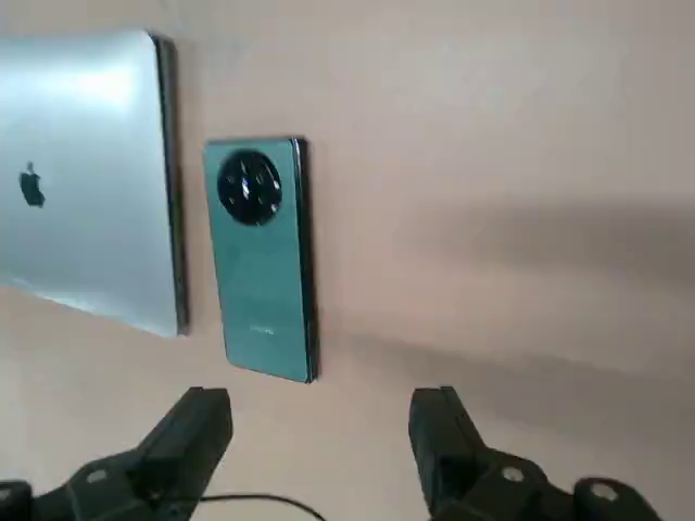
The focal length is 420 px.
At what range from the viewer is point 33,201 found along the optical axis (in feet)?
1.126

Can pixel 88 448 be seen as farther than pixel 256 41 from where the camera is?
Yes

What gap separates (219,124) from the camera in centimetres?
25.8

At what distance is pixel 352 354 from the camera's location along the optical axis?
0.260 metres

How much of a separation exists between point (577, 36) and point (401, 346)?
17.2 cm

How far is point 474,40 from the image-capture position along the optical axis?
0.619ft

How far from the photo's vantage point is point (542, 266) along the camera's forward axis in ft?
0.659

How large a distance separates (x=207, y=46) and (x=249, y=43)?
30 millimetres

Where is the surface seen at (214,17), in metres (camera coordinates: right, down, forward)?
(-0.079, -0.143, 0.241)

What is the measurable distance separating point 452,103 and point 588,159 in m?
0.065

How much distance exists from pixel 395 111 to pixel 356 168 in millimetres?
36

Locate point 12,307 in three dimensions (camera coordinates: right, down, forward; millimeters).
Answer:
(-341, 43, 419)

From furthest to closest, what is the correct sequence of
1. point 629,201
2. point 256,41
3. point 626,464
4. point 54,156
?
1. point 54,156
2. point 256,41
3. point 626,464
4. point 629,201

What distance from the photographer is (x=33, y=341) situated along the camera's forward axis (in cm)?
42.0

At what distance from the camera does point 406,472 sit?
0.872 feet

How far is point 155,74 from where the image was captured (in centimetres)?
25.6

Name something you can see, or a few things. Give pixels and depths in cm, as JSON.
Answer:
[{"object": "phone", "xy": [261, 261], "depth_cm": 25.9}]

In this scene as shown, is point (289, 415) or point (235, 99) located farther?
point (289, 415)
